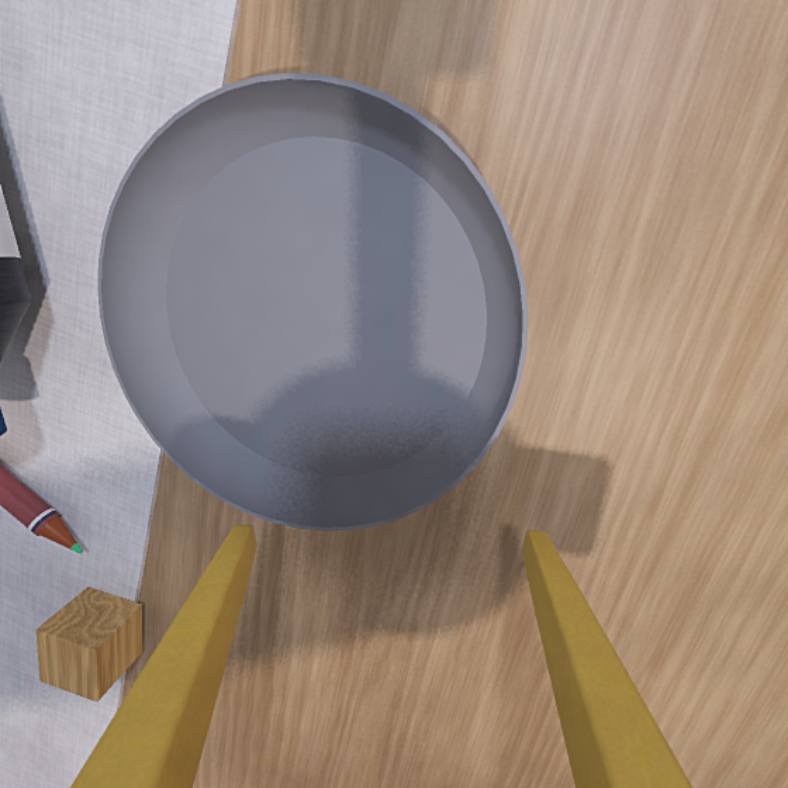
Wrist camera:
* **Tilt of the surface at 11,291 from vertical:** 19°
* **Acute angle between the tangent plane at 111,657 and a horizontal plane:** 90°
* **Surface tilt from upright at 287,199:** 90°
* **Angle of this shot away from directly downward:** 21°
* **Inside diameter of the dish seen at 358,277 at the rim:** 12.3 cm
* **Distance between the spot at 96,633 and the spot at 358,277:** 17.2 cm
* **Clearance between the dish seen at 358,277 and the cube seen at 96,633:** 8.7 cm
